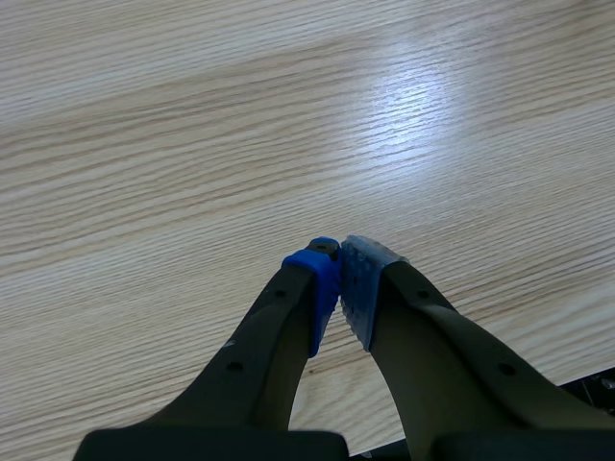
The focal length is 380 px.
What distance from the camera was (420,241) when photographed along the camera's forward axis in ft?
0.588

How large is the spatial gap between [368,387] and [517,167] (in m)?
0.129

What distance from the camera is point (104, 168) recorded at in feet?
0.615

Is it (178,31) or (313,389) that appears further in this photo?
(178,31)

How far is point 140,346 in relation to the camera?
0.556 ft

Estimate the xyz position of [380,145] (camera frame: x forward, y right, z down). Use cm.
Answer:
(18.9, 3.5, -4.6)

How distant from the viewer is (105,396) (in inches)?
6.50

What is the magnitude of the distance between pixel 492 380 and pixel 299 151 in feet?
0.483

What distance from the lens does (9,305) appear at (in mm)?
173

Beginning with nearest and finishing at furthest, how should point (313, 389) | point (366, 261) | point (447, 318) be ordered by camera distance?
point (447, 318)
point (366, 261)
point (313, 389)

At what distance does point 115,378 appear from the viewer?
16.7 centimetres

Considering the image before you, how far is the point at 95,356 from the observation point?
0.553ft

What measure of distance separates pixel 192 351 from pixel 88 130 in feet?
0.410

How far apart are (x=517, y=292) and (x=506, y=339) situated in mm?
22

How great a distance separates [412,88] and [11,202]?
0.209 m

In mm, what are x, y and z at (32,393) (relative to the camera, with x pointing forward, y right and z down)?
(165, -123, 69)

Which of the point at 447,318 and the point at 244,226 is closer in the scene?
the point at 447,318

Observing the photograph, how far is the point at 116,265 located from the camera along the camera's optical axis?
177 mm

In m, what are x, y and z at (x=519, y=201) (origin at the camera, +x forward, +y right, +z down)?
(0.183, 0.101, -0.018)

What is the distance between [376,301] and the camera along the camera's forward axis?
10.3 centimetres

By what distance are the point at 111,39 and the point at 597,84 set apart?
0.258 metres

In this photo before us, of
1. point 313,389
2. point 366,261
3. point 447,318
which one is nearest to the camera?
point 447,318

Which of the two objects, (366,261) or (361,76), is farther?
(361,76)
